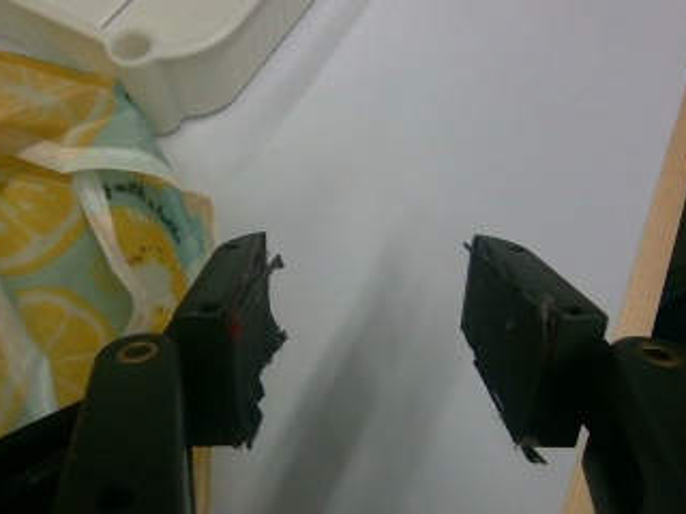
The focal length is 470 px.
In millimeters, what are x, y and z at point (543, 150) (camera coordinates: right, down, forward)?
(81, -43, 192)

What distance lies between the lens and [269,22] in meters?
0.18

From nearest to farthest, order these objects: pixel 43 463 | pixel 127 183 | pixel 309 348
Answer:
pixel 43 463, pixel 127 183, pixel 309 348

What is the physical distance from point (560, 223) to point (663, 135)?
0.07m

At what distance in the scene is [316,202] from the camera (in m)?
0.17

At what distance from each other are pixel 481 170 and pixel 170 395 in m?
0.16

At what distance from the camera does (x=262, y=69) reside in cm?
19.6

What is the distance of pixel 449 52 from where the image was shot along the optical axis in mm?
209

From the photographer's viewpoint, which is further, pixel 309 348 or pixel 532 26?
pixel 532 26

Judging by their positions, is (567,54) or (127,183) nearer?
(127,183)

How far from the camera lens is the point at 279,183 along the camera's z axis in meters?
0.18

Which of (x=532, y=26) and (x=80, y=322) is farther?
(x=532, y=26)

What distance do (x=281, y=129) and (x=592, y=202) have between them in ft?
0.41

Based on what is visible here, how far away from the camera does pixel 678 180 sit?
0.649 feet

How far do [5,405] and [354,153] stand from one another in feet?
0.45

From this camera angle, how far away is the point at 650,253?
181mm

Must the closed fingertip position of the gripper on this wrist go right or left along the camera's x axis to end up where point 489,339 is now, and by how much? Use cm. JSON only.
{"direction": "right", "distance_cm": 2.3}

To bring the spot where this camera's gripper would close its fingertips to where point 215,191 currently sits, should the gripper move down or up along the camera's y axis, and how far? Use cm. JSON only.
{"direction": "up", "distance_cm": 3.2}

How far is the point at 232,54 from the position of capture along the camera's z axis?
6.49 inches

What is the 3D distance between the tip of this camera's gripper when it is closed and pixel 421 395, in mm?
57

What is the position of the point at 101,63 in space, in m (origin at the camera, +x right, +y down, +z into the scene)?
(-0.083, -0.067, 0.156)

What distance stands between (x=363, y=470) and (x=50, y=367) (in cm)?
9.2

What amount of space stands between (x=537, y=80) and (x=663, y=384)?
0.18m

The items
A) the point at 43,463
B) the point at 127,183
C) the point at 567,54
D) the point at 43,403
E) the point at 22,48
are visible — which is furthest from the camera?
the point at 567,54

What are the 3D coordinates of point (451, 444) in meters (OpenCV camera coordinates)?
(0.034, 0.059, 0.146)

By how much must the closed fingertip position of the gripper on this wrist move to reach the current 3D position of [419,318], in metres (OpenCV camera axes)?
(0.021, 0.013, 0.047)

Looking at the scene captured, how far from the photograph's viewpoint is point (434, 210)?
0.582 ft
